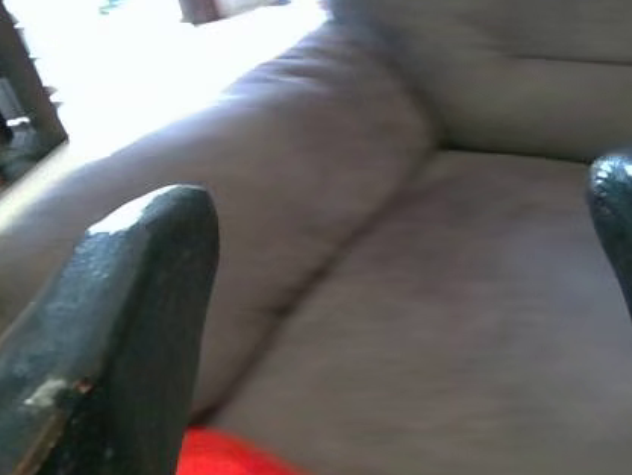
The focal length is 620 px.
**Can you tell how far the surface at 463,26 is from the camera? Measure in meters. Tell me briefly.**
I'd say 0.771 metres.

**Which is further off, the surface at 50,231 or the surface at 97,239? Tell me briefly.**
The farther one is the surface at 50,231.

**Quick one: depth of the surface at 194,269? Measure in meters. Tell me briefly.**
Looks like 0.088 metres.

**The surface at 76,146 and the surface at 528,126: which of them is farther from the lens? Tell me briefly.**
That would be the surface at 76,146.

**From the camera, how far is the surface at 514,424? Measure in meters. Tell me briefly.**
Estimated at 0.469 metres.

